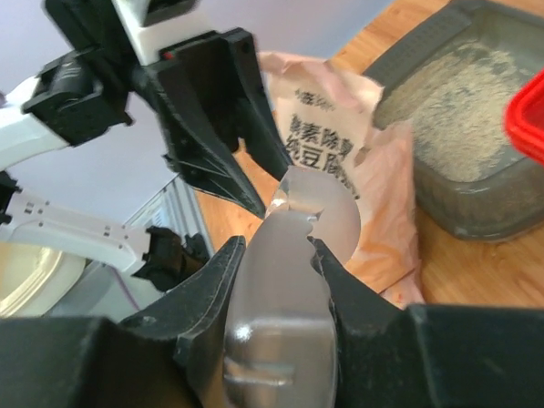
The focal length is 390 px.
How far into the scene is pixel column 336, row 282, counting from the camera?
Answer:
About 9.7 centimetres from the camera.
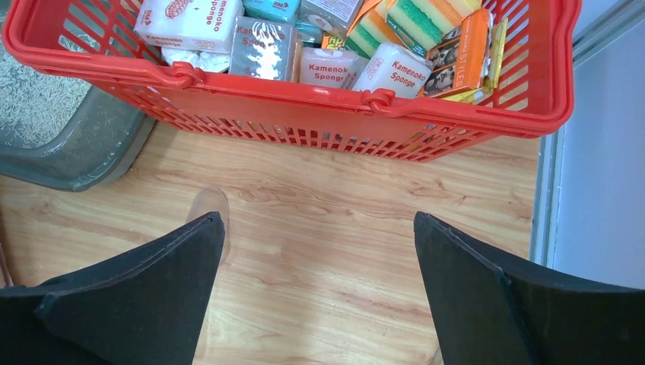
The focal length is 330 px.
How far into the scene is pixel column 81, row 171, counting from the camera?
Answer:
About 39.5 centimetres from the camera.
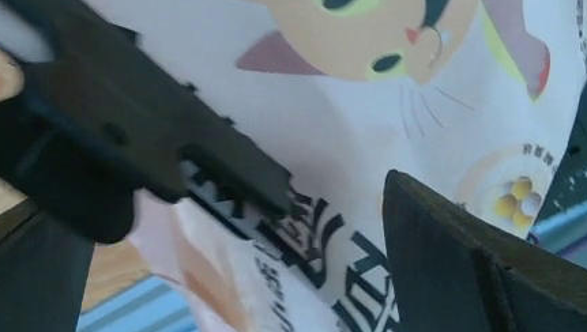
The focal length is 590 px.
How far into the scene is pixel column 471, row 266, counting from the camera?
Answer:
About 9.8 centimetres from the camera.
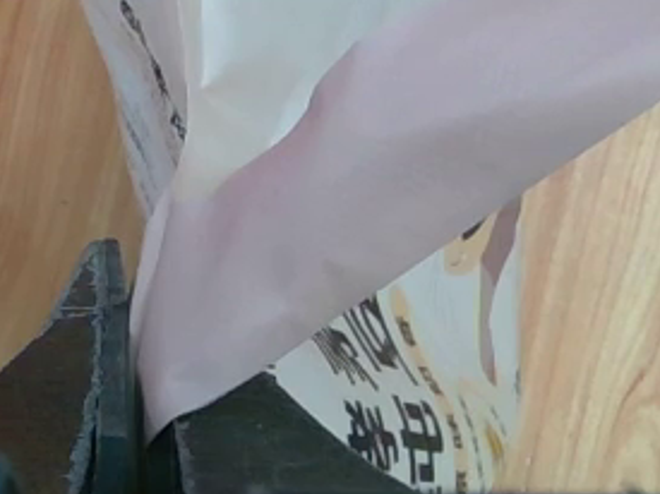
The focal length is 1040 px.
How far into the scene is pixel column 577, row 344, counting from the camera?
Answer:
About 40.3 centimetres from the camera.
